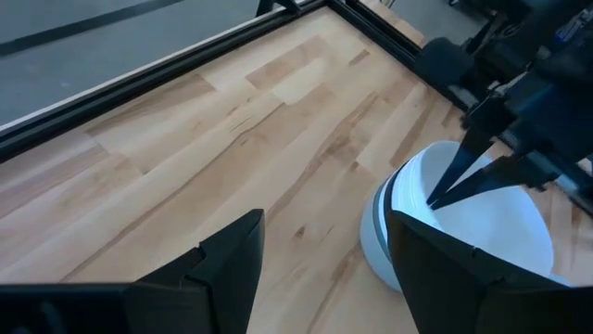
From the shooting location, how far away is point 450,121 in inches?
23.94

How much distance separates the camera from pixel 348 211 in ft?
1.355

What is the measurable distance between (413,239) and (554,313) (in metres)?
0.041

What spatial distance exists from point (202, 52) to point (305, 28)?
0.238 m

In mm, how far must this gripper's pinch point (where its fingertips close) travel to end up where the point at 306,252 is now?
265

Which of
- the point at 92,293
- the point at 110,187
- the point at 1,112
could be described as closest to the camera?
the point at 92,293

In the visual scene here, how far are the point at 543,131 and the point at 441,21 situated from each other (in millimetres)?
3029

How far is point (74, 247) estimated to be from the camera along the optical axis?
285 mm

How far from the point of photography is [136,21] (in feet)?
5.232

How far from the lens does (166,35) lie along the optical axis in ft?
5.288

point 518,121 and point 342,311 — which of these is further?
point 342,311

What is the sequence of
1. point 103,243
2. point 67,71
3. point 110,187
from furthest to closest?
point 67,71, point 110,187, point 103,243

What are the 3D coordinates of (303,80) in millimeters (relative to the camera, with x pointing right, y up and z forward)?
(7, 155, 519)

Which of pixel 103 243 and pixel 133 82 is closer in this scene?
pixel 103 243

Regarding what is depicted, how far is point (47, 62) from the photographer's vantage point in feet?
4.293

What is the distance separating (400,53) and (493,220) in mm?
462

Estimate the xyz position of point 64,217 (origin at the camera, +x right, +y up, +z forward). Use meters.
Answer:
(-0.233, -0.047, 0.295)

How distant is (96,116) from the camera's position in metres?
0.358

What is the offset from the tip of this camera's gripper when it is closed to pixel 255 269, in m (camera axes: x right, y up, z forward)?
(-0.024, -0.012, -0.017)

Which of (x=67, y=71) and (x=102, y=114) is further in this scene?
(x=67, y=71)

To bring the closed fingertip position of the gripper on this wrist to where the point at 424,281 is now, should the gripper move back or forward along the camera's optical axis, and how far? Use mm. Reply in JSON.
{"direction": "back", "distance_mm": 30}

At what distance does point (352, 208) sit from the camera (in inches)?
16.44

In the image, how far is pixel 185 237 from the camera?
32.4cm

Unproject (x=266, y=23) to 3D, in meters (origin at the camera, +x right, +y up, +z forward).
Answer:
(-0.060, 0.267, 0.547)

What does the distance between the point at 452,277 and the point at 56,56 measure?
1.783 meters

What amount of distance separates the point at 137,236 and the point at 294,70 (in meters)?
0.359

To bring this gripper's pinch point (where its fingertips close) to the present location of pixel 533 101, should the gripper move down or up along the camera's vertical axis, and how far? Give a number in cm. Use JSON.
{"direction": "up", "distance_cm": 6.4}
